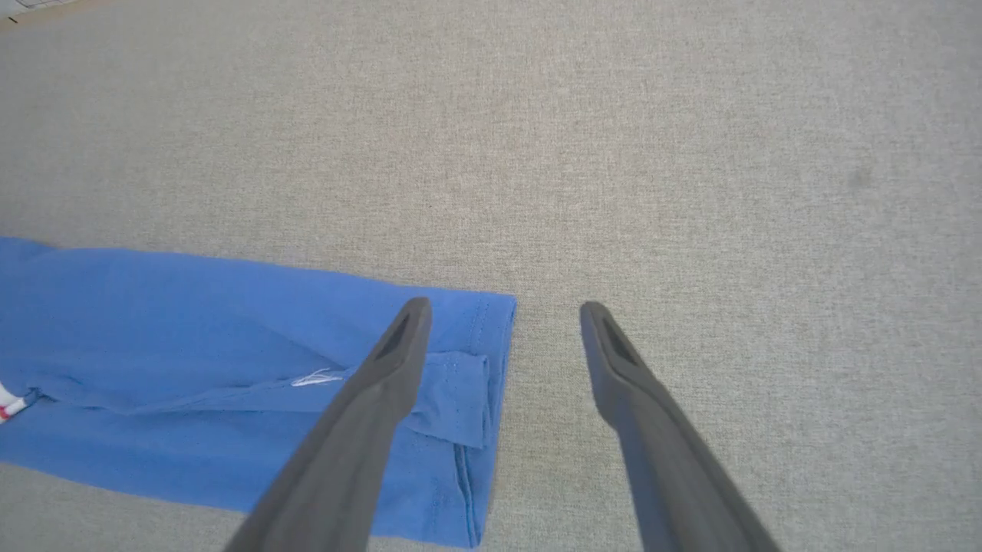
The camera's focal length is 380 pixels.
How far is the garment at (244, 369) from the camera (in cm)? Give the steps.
Physical size ≈ 13.1 cm
Edges: (226, 508), (258, 263)
Apparent size = √((258 − 226)² + (508 − 263)²) = 247 px
Depth = focal length × physical size / apparent size = 380 × 13.1 / 247 = 20.2 cm
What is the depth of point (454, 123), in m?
0.226
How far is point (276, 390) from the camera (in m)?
0.187
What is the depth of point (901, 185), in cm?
18.6
